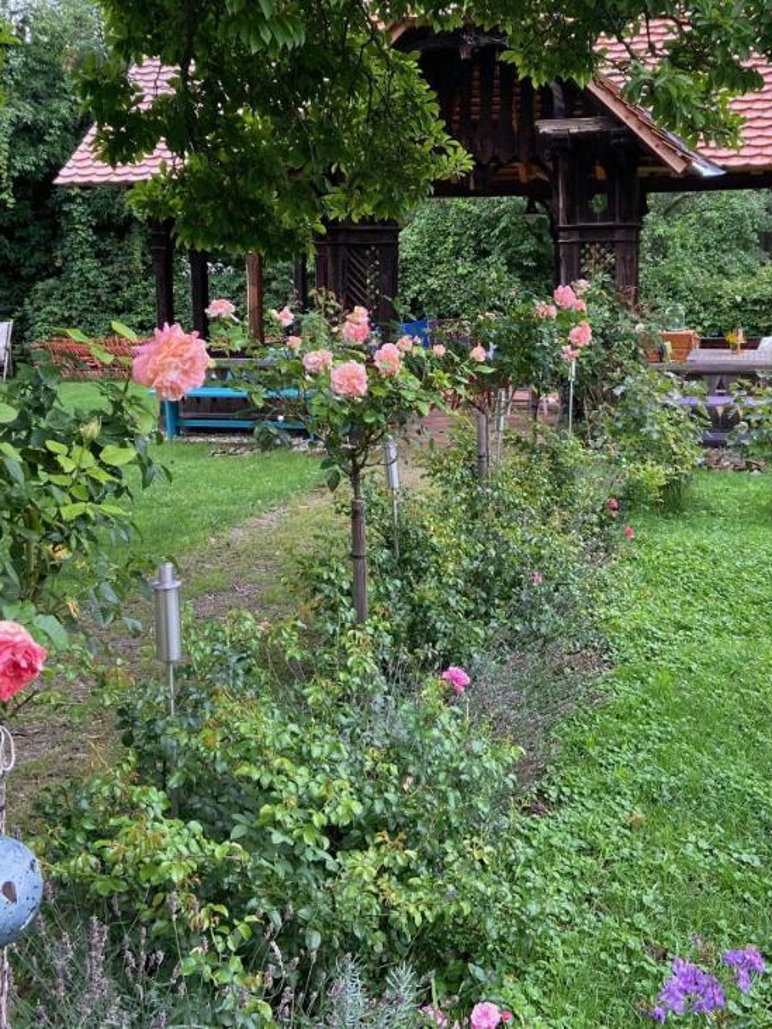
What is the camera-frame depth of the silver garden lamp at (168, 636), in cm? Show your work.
Edges: (164, 562), (170, 712)
Actual span across the view: about 38.3 cm
Span in the image = sqrt((170 - 164)^2 + (712 - 562)^2) = 150 px
Focal length: about 960 px
Distance from the camera = focal length * actual span / span in the image = 960 * 38.3 / 150 = 245.1 cm
